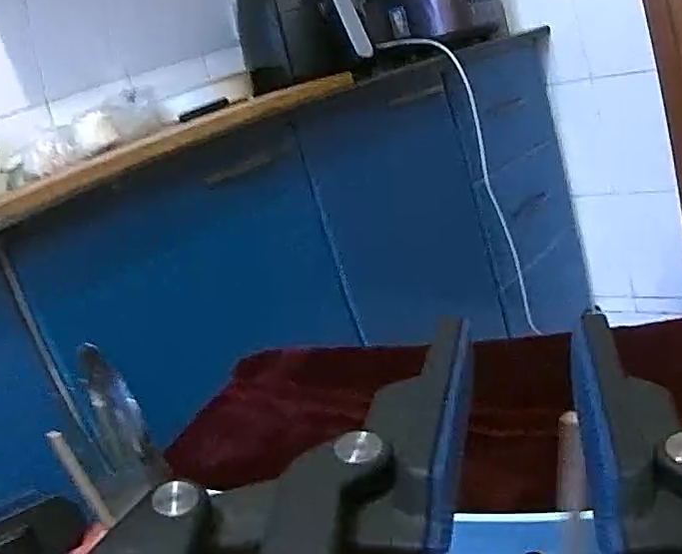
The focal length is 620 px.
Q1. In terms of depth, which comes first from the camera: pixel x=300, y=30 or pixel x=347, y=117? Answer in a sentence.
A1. Pixel x=347, y=117 is closer.

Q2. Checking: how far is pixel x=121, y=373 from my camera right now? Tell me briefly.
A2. 744 millimetres, roughly.

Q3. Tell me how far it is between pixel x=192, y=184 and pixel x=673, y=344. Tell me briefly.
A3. 621 millimetres or so.

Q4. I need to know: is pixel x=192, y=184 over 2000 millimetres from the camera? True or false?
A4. False.

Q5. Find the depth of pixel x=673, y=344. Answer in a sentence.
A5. The depth is 371 millimetres.

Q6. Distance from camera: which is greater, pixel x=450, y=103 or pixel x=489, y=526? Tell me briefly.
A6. Pixel x=450, y=103.

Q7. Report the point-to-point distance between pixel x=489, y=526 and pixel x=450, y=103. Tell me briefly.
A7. About 1070 millimetres.

